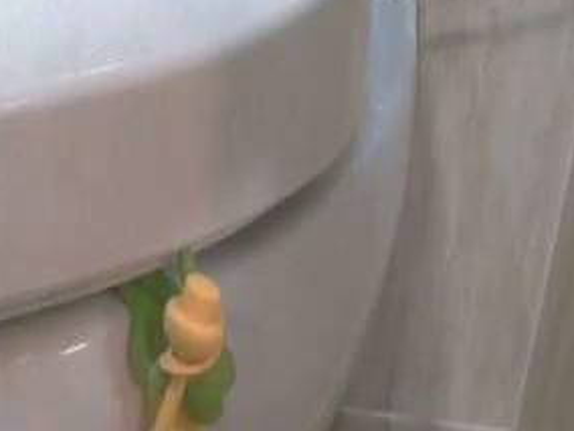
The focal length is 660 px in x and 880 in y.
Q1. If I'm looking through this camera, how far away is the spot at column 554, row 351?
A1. 0.808 m

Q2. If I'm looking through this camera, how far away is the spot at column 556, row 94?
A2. 0.768 m

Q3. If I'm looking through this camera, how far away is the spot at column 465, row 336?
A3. 0.825 m

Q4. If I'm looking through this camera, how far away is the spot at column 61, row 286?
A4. 0.160 m

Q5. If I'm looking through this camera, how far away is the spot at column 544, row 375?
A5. 0.814 m

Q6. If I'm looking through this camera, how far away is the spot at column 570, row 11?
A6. 0.754 m

